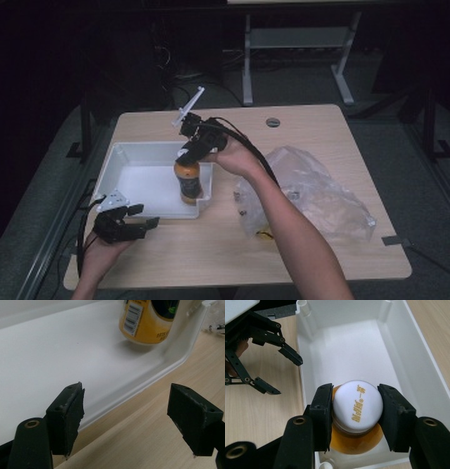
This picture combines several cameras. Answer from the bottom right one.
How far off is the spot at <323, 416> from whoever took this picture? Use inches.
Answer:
2.8 in
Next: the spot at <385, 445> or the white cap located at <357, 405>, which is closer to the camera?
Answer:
the white cap located at <357, 405>
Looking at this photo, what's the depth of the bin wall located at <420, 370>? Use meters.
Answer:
0.258 m
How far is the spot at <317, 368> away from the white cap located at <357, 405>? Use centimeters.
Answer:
24.4 cm
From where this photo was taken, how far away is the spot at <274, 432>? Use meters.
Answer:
0.276 m
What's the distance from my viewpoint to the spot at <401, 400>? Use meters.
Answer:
0.076 m
